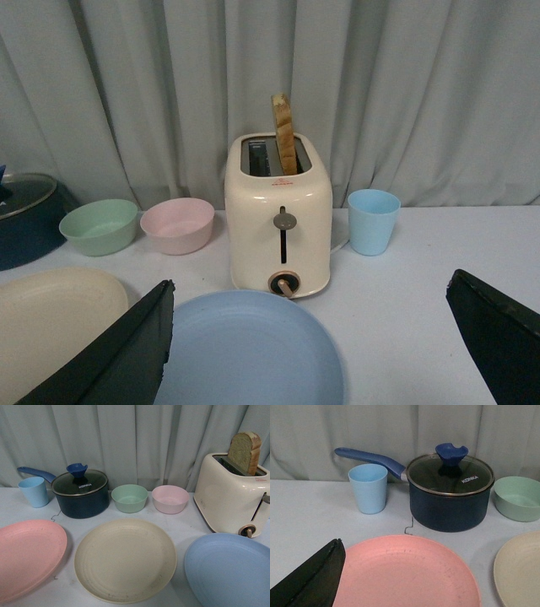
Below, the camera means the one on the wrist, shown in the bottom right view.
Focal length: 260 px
> Which way to the pink plate at <402, 591> from the tool tip, left or right?
Left, I think.
> fingertips to the pink plate at <402, 591>, forward component along the approach axis only?
Close to 17.7 centimetres.
> Per the end effector's camera, does it need to go up or down to point at the pink plate at <402, 591>?
Down.
